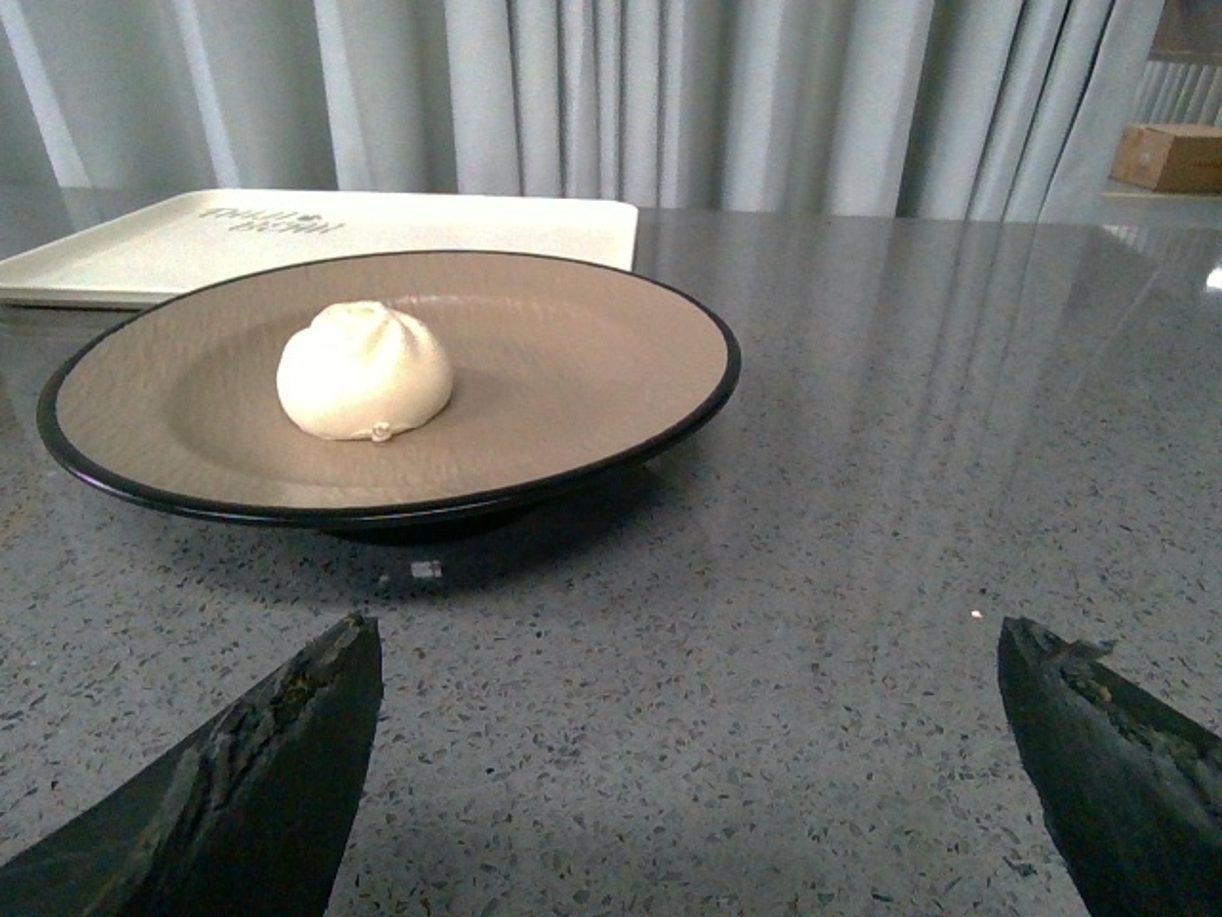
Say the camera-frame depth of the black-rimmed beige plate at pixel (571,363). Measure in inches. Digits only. 12
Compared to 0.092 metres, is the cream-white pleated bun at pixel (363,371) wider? no
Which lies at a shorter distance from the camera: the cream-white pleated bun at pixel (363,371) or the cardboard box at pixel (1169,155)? cream-white pleated bun
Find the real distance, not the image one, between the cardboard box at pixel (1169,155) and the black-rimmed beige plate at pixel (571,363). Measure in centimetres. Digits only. 73
